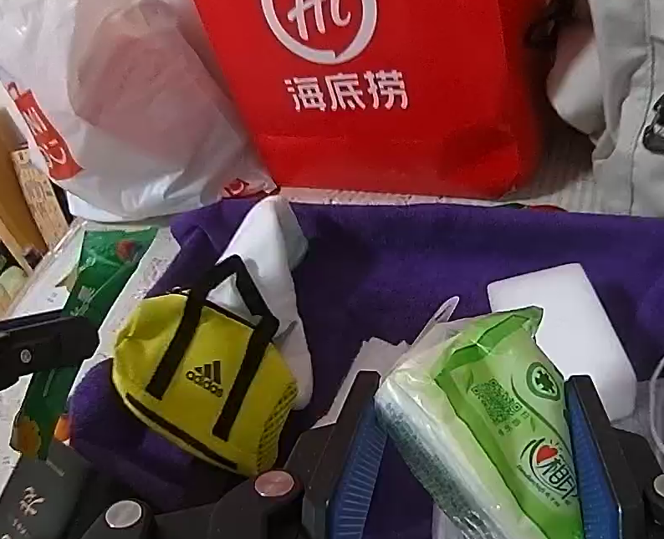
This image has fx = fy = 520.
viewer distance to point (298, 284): 34 centimeters
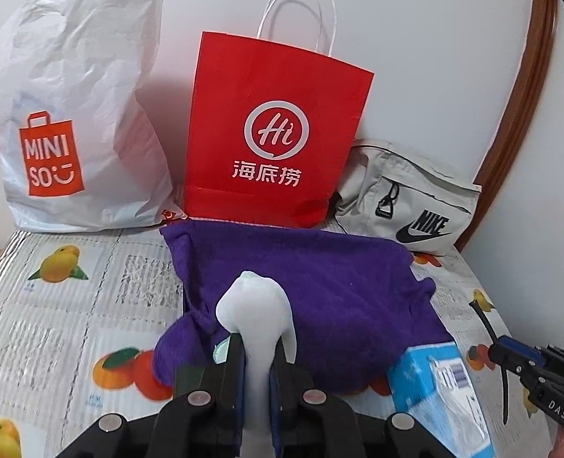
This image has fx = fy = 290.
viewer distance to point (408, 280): 41 centimeters
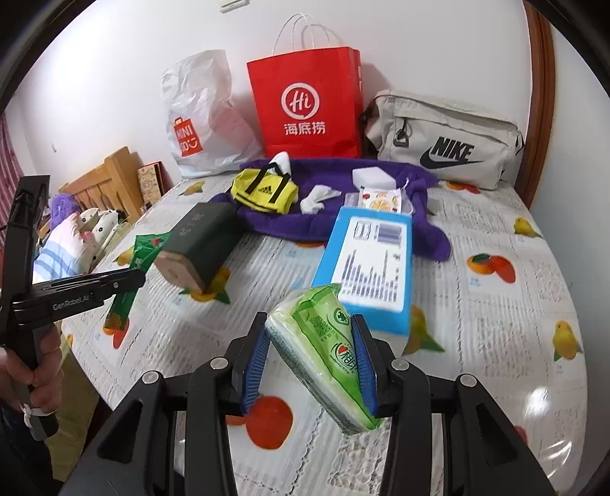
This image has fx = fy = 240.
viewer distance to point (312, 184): 44 centimeters
